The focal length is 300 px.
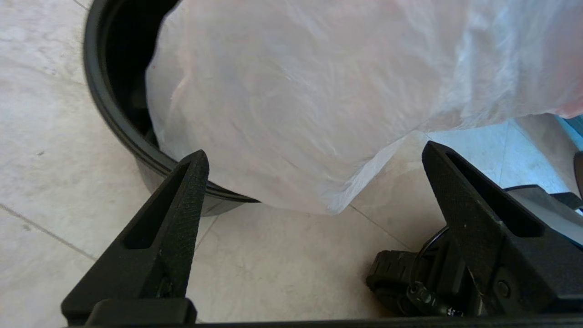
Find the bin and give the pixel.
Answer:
(104, 105)

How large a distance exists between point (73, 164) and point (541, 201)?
28.08 inches

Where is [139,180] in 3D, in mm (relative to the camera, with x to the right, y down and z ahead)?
(-232, 21, 458)

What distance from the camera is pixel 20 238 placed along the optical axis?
0.38 m

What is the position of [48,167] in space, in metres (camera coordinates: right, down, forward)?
(-0.336, 0.001, 0.412)

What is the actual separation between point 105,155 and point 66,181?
0.06 m

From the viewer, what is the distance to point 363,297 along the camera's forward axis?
0.56 metres

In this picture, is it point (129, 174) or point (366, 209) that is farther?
point (366, 209)

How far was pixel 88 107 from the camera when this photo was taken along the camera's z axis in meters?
0.45

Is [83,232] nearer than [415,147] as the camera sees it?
Yes

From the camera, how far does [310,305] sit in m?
0.52

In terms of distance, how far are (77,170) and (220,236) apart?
0.751 feet

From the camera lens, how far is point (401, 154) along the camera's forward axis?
73.8 cm

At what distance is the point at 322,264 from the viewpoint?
54.8cm

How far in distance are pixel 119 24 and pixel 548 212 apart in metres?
0.63

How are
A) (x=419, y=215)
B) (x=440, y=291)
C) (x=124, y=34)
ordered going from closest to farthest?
(x=124, y=34) → (x=440, y=291) → (x=419, y=215)

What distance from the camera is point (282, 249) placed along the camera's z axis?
526 mm

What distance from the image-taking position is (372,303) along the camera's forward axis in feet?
1.85
